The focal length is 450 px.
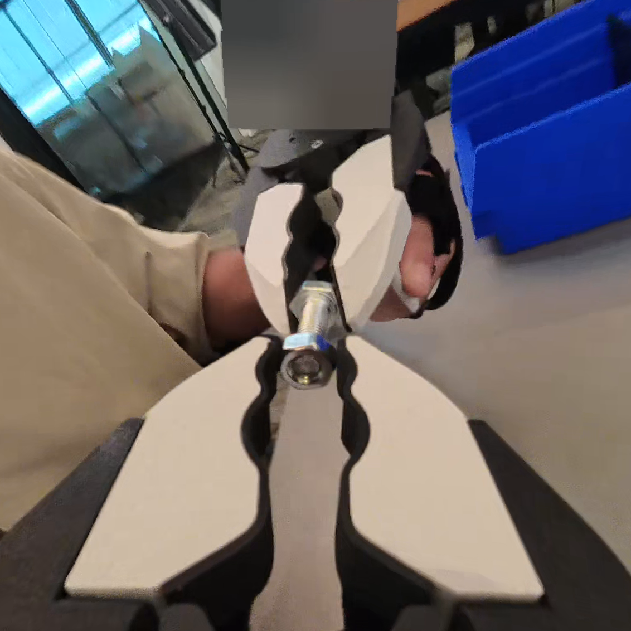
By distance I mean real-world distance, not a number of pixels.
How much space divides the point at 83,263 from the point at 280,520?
0.248 m

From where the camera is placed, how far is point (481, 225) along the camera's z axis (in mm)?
374

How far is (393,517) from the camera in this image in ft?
0.228

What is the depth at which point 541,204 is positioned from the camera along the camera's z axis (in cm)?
35.8

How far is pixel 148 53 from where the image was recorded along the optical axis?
432.0 centimetres

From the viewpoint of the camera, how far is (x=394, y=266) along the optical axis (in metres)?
0.169

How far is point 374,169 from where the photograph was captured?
7.59 inches

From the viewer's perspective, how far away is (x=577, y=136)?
320 millimetres

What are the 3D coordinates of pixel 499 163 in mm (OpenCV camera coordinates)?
(129, -102, 336)

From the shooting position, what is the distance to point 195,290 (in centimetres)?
45.5

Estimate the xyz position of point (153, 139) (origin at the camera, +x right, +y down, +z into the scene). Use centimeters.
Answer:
(-151.9, -158.8, 445.5)

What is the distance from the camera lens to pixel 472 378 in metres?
0.311

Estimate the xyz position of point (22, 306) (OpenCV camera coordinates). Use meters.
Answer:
(-0.200, -0.003, 0.306)
